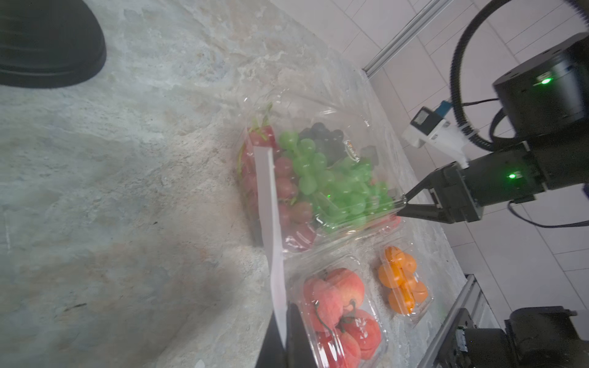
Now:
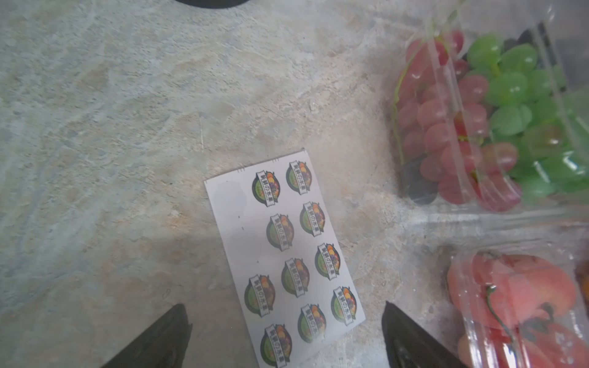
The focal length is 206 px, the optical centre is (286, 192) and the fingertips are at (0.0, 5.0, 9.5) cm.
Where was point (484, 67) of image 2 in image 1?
[289, 150]
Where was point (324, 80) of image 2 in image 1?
[175, 156]
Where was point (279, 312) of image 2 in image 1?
out of view
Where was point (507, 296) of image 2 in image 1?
[326, 305]
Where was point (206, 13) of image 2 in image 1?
[18, 92]
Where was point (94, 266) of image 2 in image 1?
out of view
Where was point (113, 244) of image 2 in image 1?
out of view
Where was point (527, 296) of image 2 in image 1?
[338, 300]
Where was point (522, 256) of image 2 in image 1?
[336, 270]
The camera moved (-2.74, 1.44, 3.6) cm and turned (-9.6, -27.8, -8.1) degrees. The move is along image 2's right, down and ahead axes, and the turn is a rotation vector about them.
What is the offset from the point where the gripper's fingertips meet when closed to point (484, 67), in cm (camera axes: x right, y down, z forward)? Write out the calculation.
In image 1: (289, 150)
Lens distortion: small
With the camera's turn undone = (289, 150) rotated by (9.6, 27.8, 8.1) degrees = (412, 111)
Shift in x = 412 - 484 = -72 px
Pixels from centre = 412 - 286 = 126 px
Depth = (focal length × move right - pixels from centre × move ahead) / shift = (206 × (-2.74) - 126 × 3.6) / (-72) = (-564.44 - 453.6) / (-72) = -1018.04 / (-72) = 14.1 cm
Right of the camera ≈ 13.6 cm
Down from the camera ≈ -8.1 cm
From the fingertips = (right, down, depth) - fingertips = (13.6, -8.1, 14.1) - (0.0, 5.0, 9.5) = (13.6, -13.1, 4.6) cm
Would the fingertips close on that exact spot? no
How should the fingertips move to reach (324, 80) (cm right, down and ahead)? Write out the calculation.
In image 1: (175, 156)
Lens distortion: small, but non-square pixels can throw off triangulation
Estimated depth ≈ 16.9 cm
Right of the camera ≈ 3.1 cm
Down from the camera ≈ -8.7 cm
From the fingertips = (right, down, depth) - fingertips = (3.1, -8.7, 16.9) - (0.0, 5.0, 9.5) = (3.1, -13.7, 7.4) cm
Would the fingertips close on that exact spot? no
